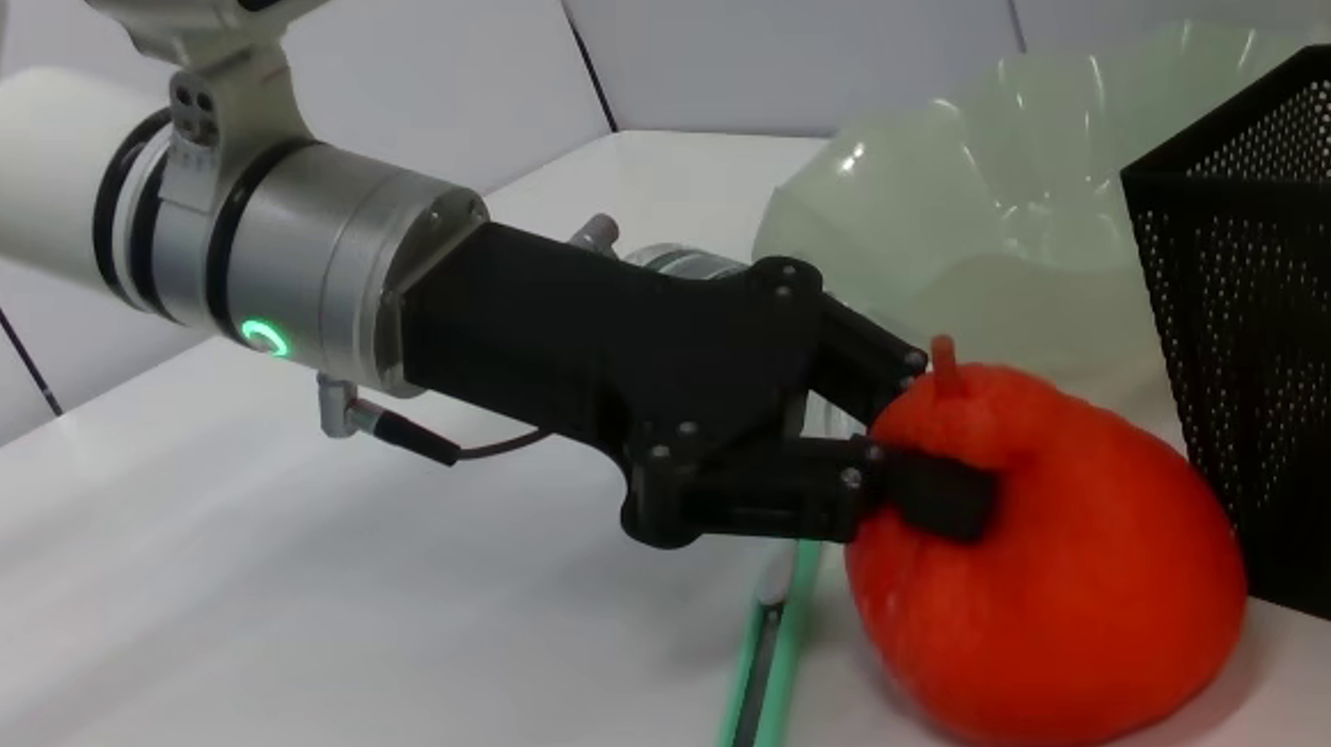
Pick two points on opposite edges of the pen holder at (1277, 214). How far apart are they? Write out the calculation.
Real span ≈ 12.2 cm
Edge pixels: (1272, 72), (1272, 599)
Span in the image = 599 - 72 = 527 px
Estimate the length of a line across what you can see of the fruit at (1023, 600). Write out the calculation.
Real span ≈ 7.9 cm
Edge pixels: (959, 737), (1111, 413)
Span in the image = sqrt((1111 - 959)^2 + (737 - 413)^2) = 358 px
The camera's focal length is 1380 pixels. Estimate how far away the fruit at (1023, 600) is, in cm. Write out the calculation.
Distance from the camera = focal length * real span / span in the image = 1380 * 7.9 / 358 = 30.5 cm
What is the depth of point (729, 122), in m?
0.875
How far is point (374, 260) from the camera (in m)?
0.330
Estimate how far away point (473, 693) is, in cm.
40.9
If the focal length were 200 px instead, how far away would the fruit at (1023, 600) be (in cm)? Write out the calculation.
Distance from the camera = focal length * real span / span in the image = 200 * 7.9 / 358 = 4.4 cm
